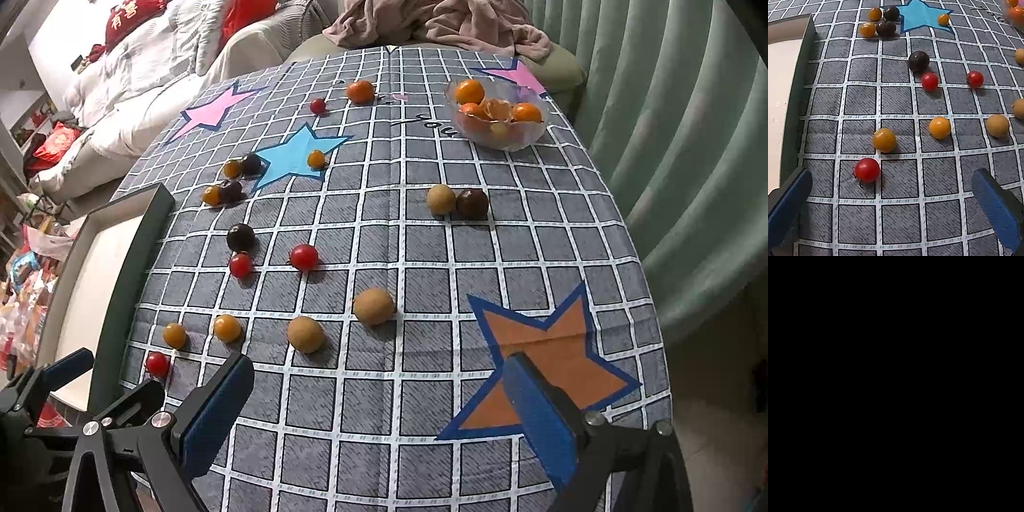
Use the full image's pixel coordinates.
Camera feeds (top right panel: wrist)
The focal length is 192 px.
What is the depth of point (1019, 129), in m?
0.197
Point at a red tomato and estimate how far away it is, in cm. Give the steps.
Position in the image: (866, 170)
Endpoints: (853, 170), (880, 170)
Apparent size = 880 - 853 = 27 px
Real size ≈ 2.3 cm
Distance = focal length × real size / apparent size = 192 × 2.3 / 27 = 16.4 cm
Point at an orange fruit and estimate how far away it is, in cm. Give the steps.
Position in the image: (884, 139)
Endpoints: (871, 140), (896, 140)
Apparent size = 896 - 871 = 25 px
Real size ≈ 2.3 cm
Distance = focal length × real size / apparent size = 192 × 2.3 / 25 = 17.7 cm
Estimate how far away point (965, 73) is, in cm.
23.4
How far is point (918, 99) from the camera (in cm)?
21.2
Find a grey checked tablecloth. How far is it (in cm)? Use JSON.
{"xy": [920, 212], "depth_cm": 15.4}
